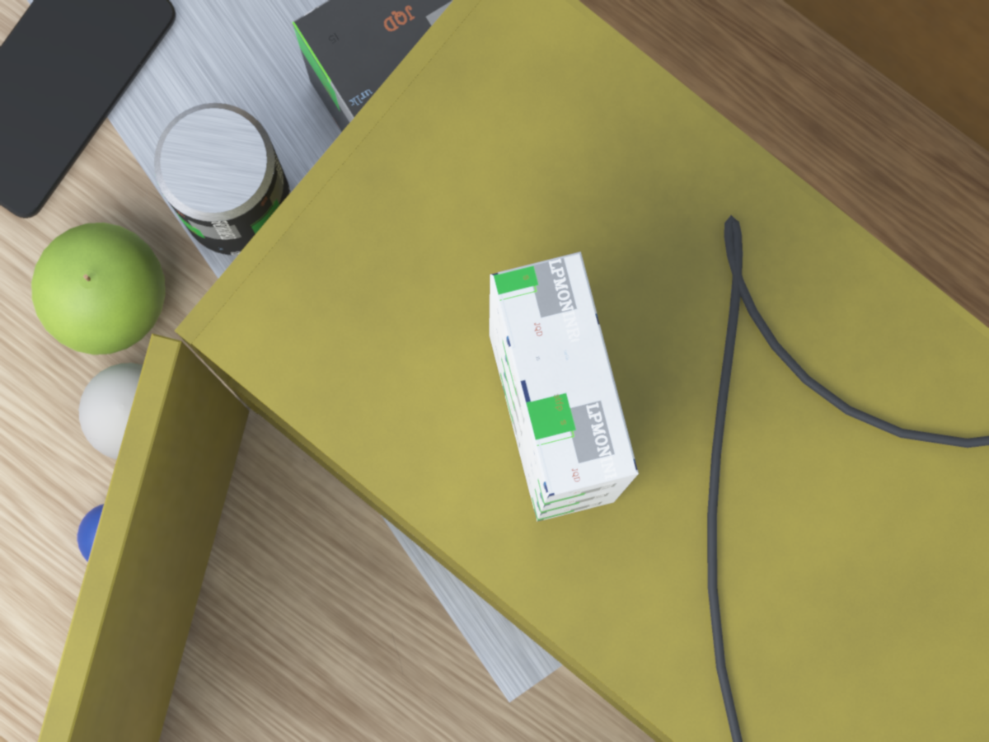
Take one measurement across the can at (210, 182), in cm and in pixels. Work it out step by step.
Physical span ≈ 6.5 cm
Edge pixels: (173, 209), (270, 141)
Apparent span = √((270 - 173)² + (209 - 141)²) = 118 px
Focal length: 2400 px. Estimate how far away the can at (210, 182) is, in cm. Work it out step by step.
Distance from the camera = focal length × physical span / apparent span = 2400 × 6.5 / 118 = 132.2 cm
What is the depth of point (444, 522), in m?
1.086
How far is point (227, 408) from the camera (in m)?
1.312
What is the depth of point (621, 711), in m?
1.388
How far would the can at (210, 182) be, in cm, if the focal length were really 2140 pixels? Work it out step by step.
Distance from the camera = focal length × physical span / apparent span = 2140 × 6.5 / 118 = 117.9 cm
